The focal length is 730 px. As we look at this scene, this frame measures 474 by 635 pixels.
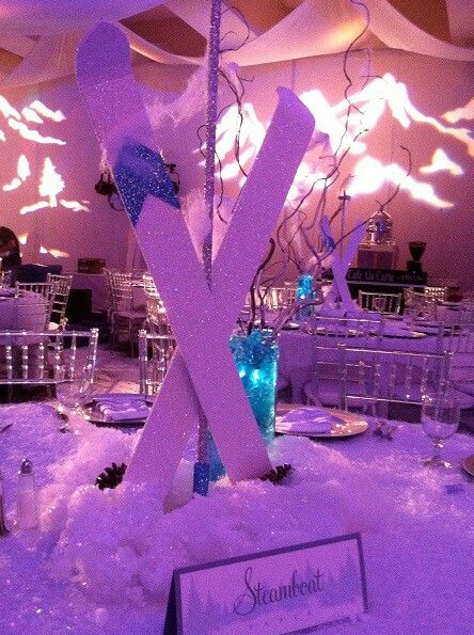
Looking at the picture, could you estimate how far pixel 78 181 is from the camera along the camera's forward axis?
10427 mm

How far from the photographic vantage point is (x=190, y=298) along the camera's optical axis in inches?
39.3

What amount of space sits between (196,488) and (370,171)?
8.26m

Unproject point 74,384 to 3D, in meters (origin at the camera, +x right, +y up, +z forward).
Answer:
(-0.32, -0.13, 1.45)

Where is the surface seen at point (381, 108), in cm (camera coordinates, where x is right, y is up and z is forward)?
(173, 250, 871)

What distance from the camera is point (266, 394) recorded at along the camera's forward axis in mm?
1199

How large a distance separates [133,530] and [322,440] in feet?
2.25

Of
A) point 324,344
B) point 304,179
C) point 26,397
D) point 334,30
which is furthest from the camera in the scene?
point 334,30

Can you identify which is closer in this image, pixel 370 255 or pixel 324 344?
pixel 324 344

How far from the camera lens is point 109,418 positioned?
1529mm

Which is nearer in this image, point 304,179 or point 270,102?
point 304,179

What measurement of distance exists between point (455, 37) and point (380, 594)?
333 inches

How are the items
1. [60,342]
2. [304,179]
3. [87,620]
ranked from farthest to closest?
1. [60,342]
2. [304,179]
3. [87,620]

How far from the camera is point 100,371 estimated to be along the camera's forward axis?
574 cm

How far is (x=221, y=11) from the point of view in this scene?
1.02 metres

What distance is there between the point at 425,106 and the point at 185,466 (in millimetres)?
8180

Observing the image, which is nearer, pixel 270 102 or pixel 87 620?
pixel 87 620

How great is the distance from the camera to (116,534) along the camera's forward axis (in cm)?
83

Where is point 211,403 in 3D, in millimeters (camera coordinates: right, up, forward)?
(-35, -119, 1002)

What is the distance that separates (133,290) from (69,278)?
1121 mm

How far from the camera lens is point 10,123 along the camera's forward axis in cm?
1071

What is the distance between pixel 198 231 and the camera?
101 cm

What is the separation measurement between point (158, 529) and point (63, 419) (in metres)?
0.70
